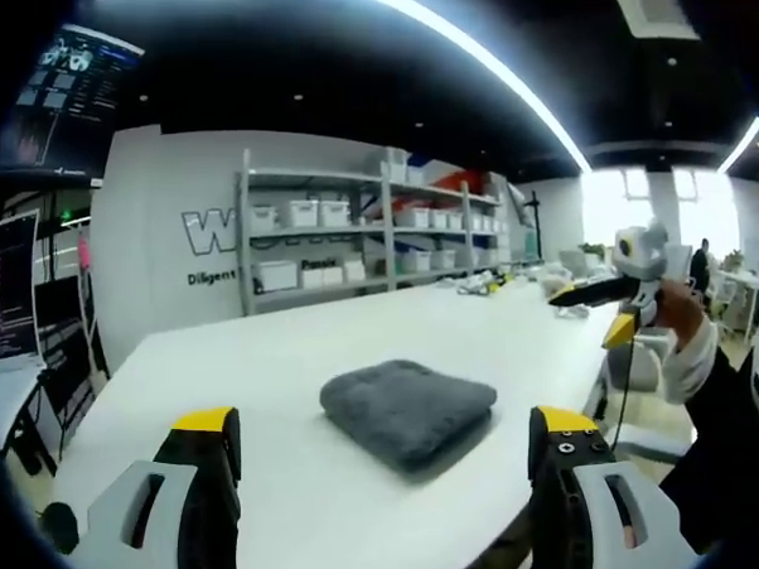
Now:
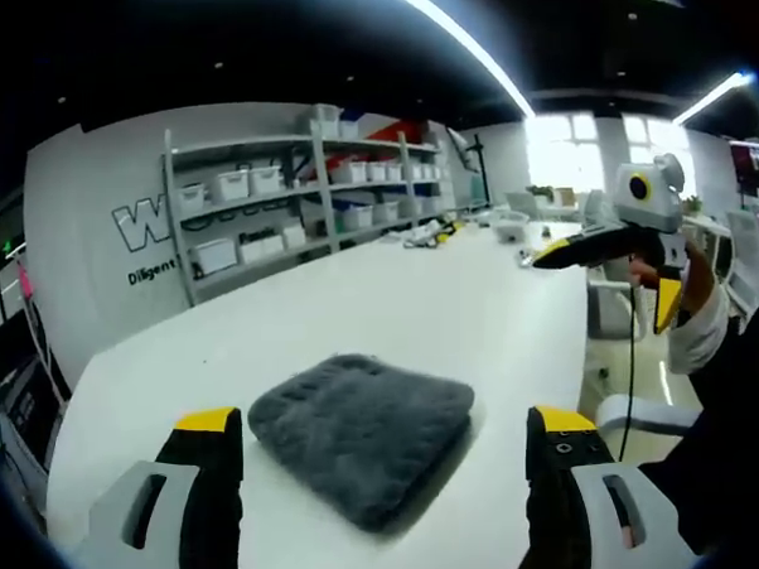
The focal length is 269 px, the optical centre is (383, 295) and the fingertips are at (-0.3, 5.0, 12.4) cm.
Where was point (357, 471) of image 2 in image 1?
[405, 427]
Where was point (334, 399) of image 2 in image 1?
[392, 384]
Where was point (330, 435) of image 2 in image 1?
[387, 405]
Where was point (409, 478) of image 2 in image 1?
[442, 434]
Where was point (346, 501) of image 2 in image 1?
[394, 445]
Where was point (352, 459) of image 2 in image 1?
[402, 419]
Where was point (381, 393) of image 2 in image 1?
[426, 385]
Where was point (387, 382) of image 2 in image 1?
[432, 380]
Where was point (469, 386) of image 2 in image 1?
[493, 389]
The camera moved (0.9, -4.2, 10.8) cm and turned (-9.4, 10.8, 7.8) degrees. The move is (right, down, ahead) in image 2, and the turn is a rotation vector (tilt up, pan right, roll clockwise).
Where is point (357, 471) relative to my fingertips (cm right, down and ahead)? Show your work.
In image 1: (405, 427)
Lens distortion: too large to triangulate
Estimated depth ≈ 17.5 cm
Right of the camera ≈ -2.0 cm
Down from the camera ≈ 13.7 cm
Offset = (right, down, depth) - fingertips = (-2.0, 13.7, 17.5) - (-0.3, 5.0, 12.4) = (-1.7, 8.7, 5.1) cm
If I closed now, would that point be between the fingertips? no
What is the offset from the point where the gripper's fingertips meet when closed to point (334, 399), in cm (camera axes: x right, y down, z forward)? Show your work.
In image 1: (392, 384)
Lens distortion: small
Without the rotation = (392, 384) rotated by (9.4, -10.8, -7.8) degrees = (350, 339)
Disparity in y = 339 - 399 = -60 px
Pixels from centre = 339 - 295 = 44 px
Depth = (focal length × move down - pixels from centre × move ahead) / disparity = (269 × (-4.2) - 44 × 10.8) / (-60) = (-1129.8 - 475.2) / (-60) = -1605 / (-60) = 26.8 cm
Right of the camera ≈ -5.1 cm
Down from the camera ≈ 11.1 cm
Offset = (right, down, depth) - fingertips = (-5.1, 11.1, 26.8) - (-0.3, 5.0, 12.4) = (-4.8, 6.1, 14.4) cm
If I closed now, would that point be between the fingertips? no
